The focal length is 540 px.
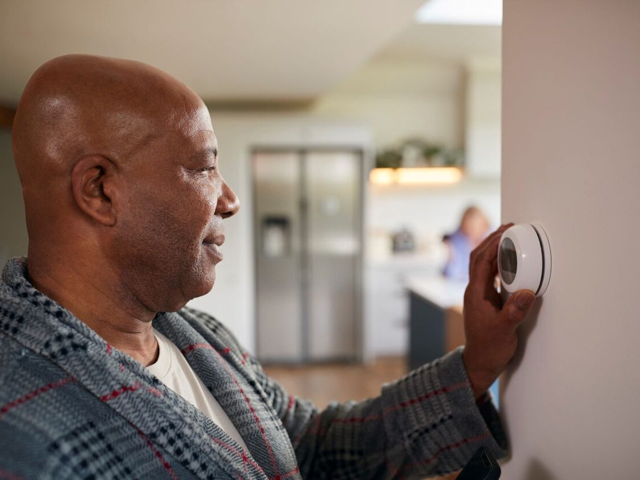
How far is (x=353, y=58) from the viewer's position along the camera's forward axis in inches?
106

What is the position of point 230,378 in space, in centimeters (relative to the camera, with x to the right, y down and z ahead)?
(-15, 23, 92)

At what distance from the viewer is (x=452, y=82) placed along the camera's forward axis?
5.12 m

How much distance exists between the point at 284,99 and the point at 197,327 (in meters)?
3.36

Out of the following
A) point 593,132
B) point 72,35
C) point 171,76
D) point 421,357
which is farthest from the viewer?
point 421,357

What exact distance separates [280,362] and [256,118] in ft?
6.36

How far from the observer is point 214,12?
1511mm

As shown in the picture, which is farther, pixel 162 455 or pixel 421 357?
pixel 421 357

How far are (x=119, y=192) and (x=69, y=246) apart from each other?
0.10 m

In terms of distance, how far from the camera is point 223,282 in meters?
4.06

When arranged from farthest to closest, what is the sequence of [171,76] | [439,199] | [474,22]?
[439,199], [474,22], [171,76]

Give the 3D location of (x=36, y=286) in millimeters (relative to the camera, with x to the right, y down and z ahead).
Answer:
(-392, 65, 755)

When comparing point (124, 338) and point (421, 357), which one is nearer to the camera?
point (124, 338)

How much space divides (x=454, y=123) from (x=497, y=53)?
738 millimetres

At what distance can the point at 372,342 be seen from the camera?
469cm

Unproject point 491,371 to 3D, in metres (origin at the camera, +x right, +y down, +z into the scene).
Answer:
(0.28, 0.22, 0.90)

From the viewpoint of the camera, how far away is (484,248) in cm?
90

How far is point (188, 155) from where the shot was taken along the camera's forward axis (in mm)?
771

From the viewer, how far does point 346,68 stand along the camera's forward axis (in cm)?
295

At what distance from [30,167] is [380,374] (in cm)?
375

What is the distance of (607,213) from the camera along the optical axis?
2.00 feet

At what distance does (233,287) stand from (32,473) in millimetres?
3579
